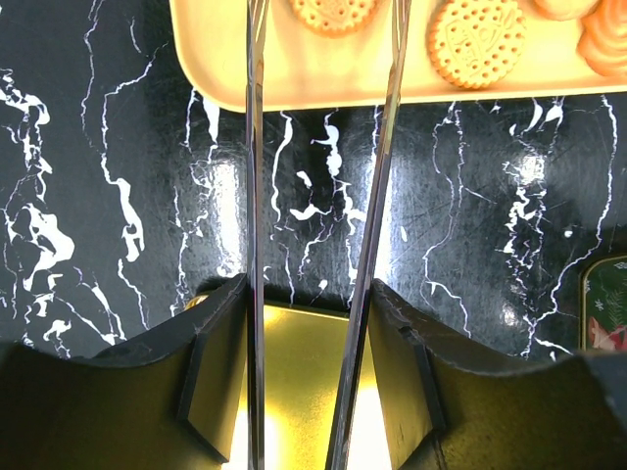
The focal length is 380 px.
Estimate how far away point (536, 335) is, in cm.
25.5
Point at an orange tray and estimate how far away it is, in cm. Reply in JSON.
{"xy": [312, 70], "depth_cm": 20.7}
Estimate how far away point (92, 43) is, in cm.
20.6
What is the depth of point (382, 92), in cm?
20.8
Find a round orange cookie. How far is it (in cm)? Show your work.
Location: (477, 34)
Opposite edges: (428, 44), (523, 44)
Apparent size = 523 − 428 = 95 px
Actual size ≈ 4.8 cm
Distance = focal length × actual size ÷ apparent size = 380 × 4.8 ÷ 95 = 19.2 cm
